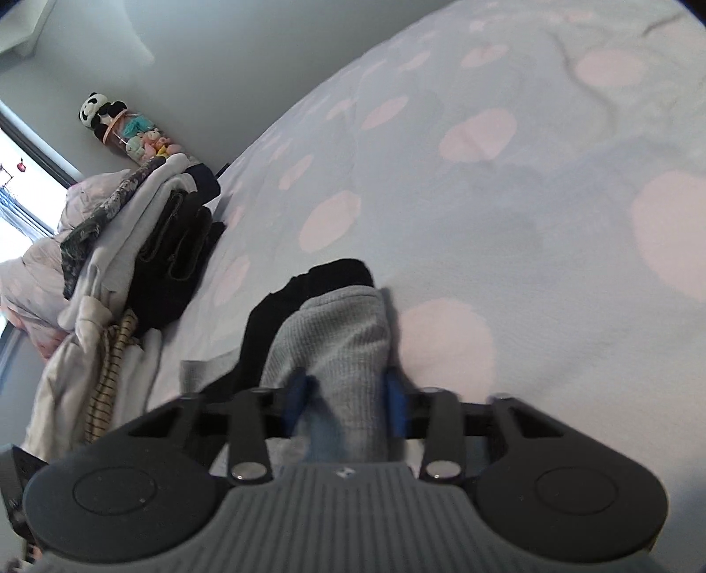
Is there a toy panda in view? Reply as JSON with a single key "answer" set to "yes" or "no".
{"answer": "yes"}
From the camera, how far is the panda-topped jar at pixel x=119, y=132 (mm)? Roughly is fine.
1537
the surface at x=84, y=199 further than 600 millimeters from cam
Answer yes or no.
yes
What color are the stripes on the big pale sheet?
It has pink dots, not stripes.
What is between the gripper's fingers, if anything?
Grey ribbed cloth
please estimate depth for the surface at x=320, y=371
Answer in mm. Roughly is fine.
140
